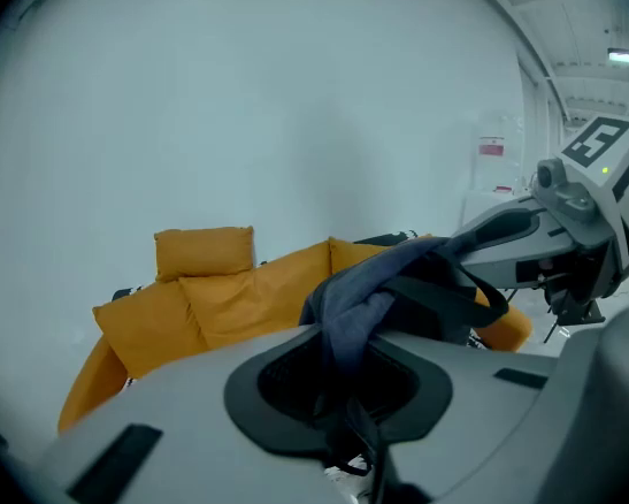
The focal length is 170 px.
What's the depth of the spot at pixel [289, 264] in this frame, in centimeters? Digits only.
56.8
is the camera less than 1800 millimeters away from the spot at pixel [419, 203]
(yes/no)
yes
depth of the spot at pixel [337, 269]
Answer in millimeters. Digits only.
561
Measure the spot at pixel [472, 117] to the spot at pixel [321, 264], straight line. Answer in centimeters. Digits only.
120.8
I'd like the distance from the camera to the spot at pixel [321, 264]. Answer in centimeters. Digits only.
57.9
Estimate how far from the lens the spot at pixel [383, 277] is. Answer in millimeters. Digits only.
102
